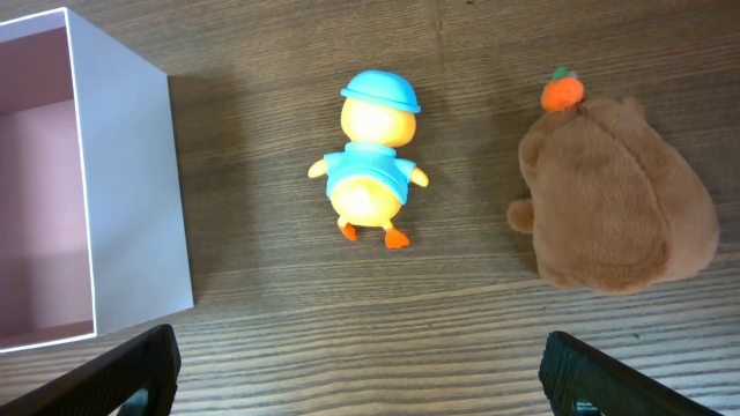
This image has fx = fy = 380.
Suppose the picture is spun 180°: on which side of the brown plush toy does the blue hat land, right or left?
right

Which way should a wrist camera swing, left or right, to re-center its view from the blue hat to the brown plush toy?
right

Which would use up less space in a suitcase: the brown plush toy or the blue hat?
the blue hat

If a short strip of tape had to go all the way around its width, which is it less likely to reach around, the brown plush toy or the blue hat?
the brown plush toy

